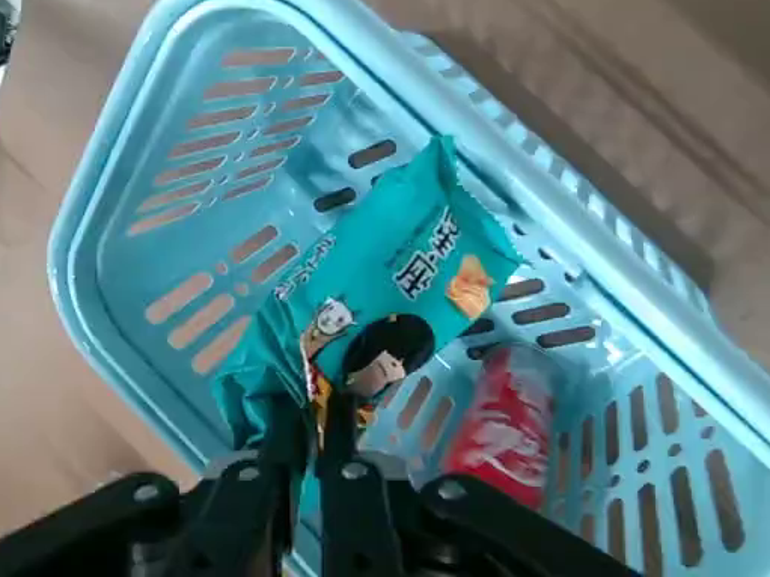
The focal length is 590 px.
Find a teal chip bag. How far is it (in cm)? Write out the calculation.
Pixel: (416, 261)
Opposite edges: (233, 439), (476, 201)
Size in pixels = √((476 - 233)² + (439 - 201)²) = 340 px
Real size ≈ 8.9 cm
Depth = focal length × real size / size in pixels = 590 × 8.9 / 340 = 15.4 cm
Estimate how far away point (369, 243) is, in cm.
15.4
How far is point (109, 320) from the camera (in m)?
0.31
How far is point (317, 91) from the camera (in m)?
0.35
